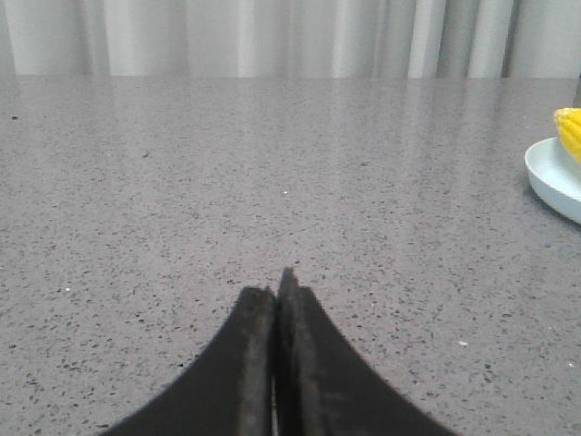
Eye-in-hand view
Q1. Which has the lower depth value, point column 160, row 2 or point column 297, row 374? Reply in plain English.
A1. Point column 297, row 374 is in front.

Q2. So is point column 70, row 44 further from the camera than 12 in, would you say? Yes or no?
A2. Yes.

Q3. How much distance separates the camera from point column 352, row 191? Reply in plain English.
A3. About 15.1 in from the camera.

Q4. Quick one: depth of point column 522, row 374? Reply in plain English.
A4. Around 8.8 in.

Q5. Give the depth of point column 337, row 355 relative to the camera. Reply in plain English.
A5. 3.5 in, roughly.

